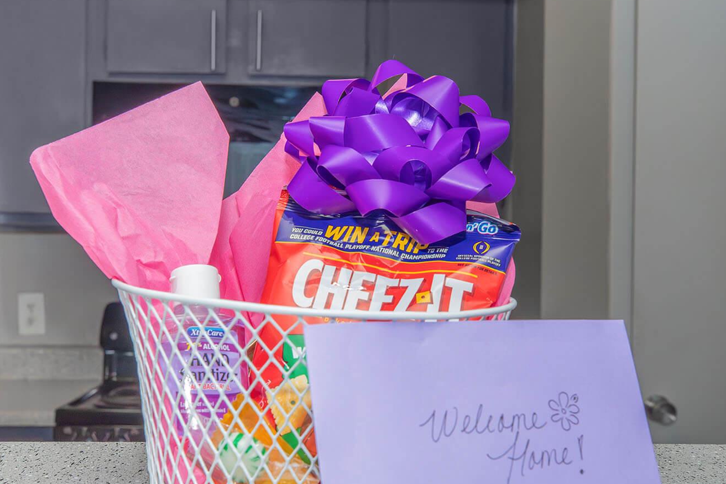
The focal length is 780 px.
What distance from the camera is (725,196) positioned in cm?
208

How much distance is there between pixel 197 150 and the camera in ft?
1.44

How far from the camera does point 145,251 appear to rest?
411 mm

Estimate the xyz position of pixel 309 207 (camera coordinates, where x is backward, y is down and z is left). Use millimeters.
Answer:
(-397, -17, 27)

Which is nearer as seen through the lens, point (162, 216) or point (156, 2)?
point (162, 216)

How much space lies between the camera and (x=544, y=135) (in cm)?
204

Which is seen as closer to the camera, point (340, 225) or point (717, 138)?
point (340, 225)

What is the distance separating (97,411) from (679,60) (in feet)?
5.64

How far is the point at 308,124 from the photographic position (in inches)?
16.1

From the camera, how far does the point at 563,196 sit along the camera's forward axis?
80.9 inches

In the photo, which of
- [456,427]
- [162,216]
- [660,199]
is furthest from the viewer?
[660,199]

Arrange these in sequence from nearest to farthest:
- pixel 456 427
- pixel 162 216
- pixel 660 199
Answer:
pixel 456 427, pixel 162 216, pixel 660 199

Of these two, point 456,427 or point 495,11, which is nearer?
point 456,427

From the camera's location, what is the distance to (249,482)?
36 cm

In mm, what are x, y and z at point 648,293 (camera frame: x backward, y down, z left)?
(-2064, 136, -749)

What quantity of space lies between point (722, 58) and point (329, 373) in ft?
6.80

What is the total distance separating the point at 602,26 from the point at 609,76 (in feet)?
0.42

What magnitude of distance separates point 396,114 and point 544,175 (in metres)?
1.71

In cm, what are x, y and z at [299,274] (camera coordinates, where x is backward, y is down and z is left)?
(-39, 2, 3)

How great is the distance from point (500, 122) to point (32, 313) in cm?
228

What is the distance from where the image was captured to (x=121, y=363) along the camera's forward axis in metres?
2.17

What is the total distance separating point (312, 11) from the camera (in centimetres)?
224

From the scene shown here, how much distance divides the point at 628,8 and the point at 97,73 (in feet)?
4.79
